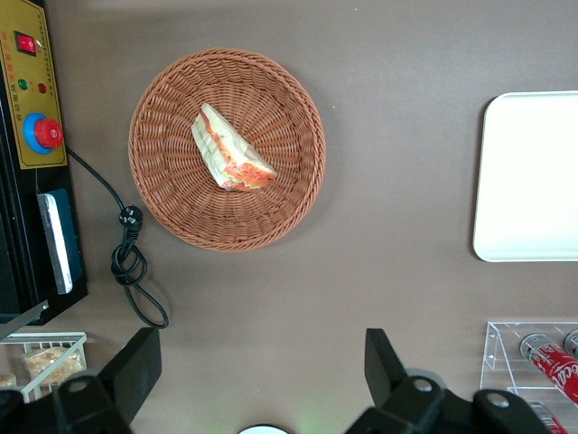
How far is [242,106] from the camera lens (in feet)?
1.74

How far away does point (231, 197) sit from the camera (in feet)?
1.86

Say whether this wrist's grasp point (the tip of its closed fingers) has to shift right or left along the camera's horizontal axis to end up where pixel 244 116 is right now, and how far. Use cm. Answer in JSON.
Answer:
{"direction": "left", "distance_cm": 6.0}

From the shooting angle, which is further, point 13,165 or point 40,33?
point 40,33

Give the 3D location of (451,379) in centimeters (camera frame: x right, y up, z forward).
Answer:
(29.0, -28.6, 63.2)

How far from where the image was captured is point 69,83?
1.811 ft

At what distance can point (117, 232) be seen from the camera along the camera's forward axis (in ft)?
1.97

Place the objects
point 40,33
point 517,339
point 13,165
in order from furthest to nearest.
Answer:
point 517,339 > point 40,33 > point 13,165

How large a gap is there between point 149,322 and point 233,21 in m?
0.52

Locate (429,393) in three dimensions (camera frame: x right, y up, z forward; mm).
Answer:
(40, -50, 100)

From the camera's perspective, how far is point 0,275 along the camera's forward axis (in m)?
0.46

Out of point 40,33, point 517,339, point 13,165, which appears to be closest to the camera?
point 13,165

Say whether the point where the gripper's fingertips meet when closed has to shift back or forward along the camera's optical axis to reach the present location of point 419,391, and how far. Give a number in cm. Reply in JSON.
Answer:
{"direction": "back", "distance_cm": 6.2}

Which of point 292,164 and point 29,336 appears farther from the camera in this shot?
point 29,336

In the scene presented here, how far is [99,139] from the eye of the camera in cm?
56.9

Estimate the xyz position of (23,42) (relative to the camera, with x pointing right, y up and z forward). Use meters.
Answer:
(-0.365, 0.243, 0.477)

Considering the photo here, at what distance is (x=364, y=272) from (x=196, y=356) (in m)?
0.34

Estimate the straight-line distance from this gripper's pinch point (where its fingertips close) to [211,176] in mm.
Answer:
427

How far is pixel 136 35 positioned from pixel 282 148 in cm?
28.1

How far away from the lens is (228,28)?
525mm

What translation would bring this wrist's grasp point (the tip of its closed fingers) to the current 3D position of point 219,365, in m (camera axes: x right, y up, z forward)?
(-0.121, -0.215, 0.485)

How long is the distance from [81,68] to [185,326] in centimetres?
46.1

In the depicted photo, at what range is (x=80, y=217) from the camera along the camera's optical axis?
597 millimetres

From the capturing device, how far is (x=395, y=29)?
1.688 ft

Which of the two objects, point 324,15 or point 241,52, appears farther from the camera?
point 324,15

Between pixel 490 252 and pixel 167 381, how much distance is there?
624mm

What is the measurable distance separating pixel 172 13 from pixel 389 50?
0.33 metres
